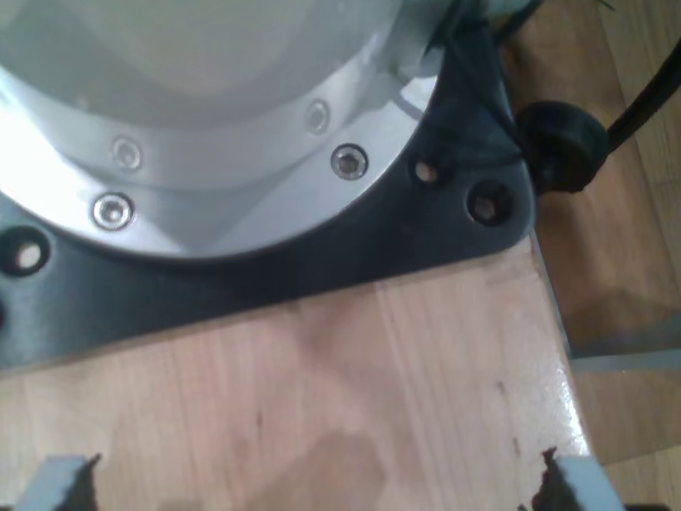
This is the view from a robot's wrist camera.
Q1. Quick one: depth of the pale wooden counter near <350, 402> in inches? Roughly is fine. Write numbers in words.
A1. seven inches

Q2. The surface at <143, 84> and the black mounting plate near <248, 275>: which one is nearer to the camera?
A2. the surface at <143, 84>

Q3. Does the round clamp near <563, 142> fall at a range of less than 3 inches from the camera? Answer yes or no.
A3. no

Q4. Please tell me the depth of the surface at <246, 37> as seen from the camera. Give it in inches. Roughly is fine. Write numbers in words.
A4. four inches

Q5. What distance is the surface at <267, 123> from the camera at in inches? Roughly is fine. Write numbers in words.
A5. six inches

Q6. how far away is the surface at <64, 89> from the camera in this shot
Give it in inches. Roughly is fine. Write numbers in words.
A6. five inches

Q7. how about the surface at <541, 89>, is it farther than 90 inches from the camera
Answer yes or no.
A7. no

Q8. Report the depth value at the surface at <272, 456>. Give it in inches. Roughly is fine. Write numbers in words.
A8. seven inches

